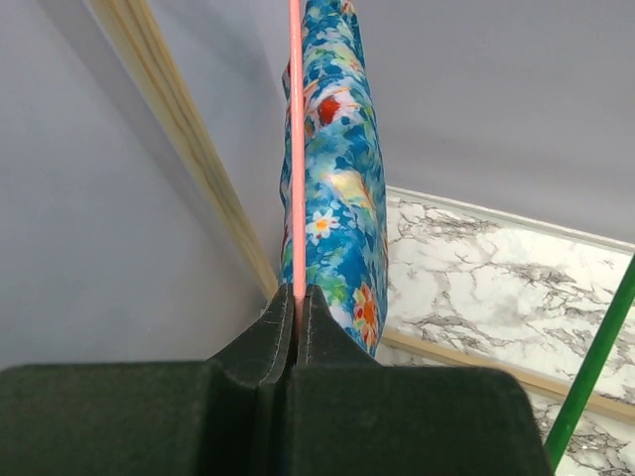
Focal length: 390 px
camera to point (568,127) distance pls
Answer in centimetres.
I'd estimate 49.7cm.
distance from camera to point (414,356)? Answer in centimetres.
Close to 56.7cm.
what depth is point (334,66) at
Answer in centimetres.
Maybe 26.9cm.
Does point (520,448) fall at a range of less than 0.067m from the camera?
yes
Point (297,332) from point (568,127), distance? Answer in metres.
Estimated: 0.544m.
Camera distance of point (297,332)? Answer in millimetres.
It's roughly 97mm from the lens.
